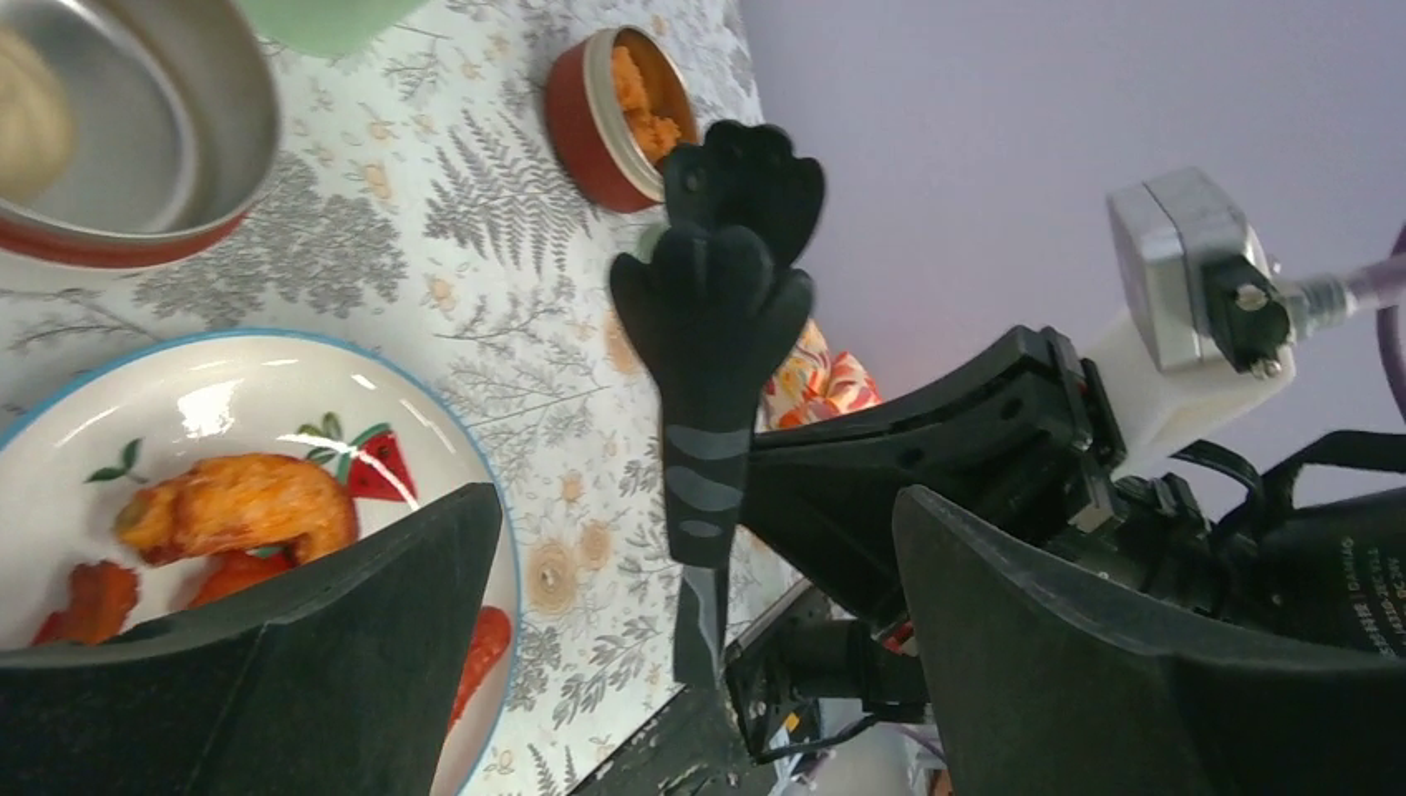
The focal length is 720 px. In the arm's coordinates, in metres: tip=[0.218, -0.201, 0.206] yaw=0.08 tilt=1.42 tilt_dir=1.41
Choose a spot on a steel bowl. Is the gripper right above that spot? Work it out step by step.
Steel bowl: at (158, 65)
Where the gripper would land: (208, 580)
Offset right in the image: about -0.071 m
Offset up in the image: about 0.164 m
Image right, in the arm's axes = (cos(yaw), sin(yaw)) = (cos(0.08), sin(0.08)) = (0.997, 0.080)
Image up, in the arm's axes = (-sin(yaw), cos(yaw)) = (-0.080, 0.997)
Move = offset right * image right + offset up * image up = -0.071 * (0.997, 0.080) + 0.164 * (-0.080, 0.997) = (-0.084, 0.158) m
Goal = tip + move = (0.218, -0.201) + (-0.084, 0.158) = (0.134, -0.043) m
Length of the move = sqrt((-0.084)^2 + 0.158^2) = 0.179 m
Lined up (within 0.02 m)? 0.179 >= 0.02, so no
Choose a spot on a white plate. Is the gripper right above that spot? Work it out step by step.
White plate: at (218, 393)
Where the gripper would land: (208, 580)
Offset right in the image: about -0.019 m
Offset up in the image: about 0.061 m
Image right, in the arm's axes = (cos(yaw), sin(yaw)) = (cos(0.08), sin(0.08)) = (0.997, 0.080)
Image up, in the arm's axes = (-sin(yaw), cos(yaw)) = (-0.080, 0.997)
Move = offset right * image right + offset up * image up = -0.019 * (0.997, 0.080) + 0.061 * (-0.080, 0.997) = (-0.024, 0.059) m
Goal = tip + move = (0.218, -0.201) + (-0.024, 0.059) = (0.194, -0.142) m
Length of the move = sqrt((-0.024)^2 + 0.059^2) = 0.064 m
Lined up (within 0.02 m)? 0.064 >= 0.02, so no
